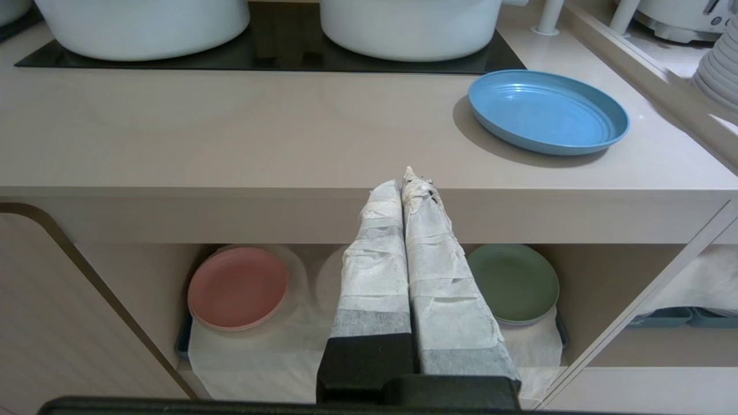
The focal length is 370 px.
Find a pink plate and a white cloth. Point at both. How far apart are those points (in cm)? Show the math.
Pink plate: at (237, 287), depth ~ 75.4 cm
White cloth: at (259, 357), depth ~ 69.3 cm
Offset in the image plane ~ 13.4 cm
Depth offset = 75.4 - 69.3 = 6.1 cm
Distance = sqrt(offset in the image plane**2 + depth offset**2) = sqrt(13.4**2 + 6.1**2) = 14.7 cm
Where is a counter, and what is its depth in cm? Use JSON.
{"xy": [230, 144], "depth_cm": 42.1}
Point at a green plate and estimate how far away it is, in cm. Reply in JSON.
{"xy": [513, 281], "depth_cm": 76.8}
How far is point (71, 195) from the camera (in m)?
0.376
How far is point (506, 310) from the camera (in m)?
0.726
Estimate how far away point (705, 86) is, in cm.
49.0
